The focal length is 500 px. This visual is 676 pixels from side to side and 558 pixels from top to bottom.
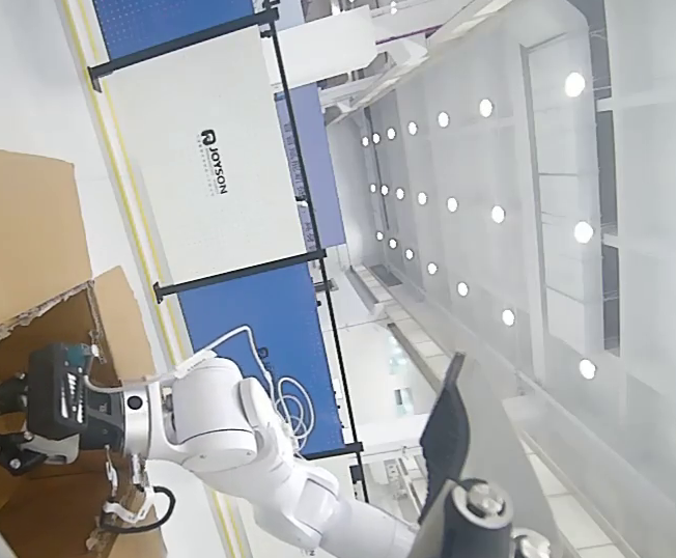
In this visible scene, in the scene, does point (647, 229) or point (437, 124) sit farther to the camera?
point (437, 124)

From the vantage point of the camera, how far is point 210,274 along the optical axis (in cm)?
313.6

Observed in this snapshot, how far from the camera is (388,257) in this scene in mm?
8520

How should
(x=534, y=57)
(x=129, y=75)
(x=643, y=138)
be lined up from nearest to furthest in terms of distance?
1. (x=129, y=75)
2. (x=643, y=138)
3. (x=534, y=57)

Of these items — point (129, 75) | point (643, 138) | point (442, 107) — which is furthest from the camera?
point (442, 107)

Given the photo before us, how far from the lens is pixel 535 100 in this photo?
6364 millimetres

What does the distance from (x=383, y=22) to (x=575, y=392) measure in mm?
4896

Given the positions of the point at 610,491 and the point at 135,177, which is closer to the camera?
the point at 135,177

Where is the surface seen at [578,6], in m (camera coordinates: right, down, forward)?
(2.332, -2.673, 5.736)

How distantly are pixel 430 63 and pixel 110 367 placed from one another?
25.577 feet

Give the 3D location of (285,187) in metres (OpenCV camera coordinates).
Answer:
(-0.313, -0.548, 3.068)

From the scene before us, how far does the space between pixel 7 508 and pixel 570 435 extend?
22.769ft

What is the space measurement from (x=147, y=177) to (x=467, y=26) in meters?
4.957

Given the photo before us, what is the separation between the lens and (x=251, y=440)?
1.453 feet

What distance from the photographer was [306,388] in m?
3.368

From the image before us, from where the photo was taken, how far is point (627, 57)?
5.317 m

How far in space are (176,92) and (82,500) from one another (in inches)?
114.30

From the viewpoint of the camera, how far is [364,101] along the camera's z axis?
26.078ft

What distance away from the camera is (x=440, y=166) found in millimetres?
8069

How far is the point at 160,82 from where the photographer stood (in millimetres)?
2925

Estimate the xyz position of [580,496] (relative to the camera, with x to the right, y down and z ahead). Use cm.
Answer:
(287.3, 258.6, 633.8)

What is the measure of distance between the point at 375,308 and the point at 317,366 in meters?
4.574

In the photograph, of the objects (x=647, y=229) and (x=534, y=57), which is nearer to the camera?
(x=647, y=229)
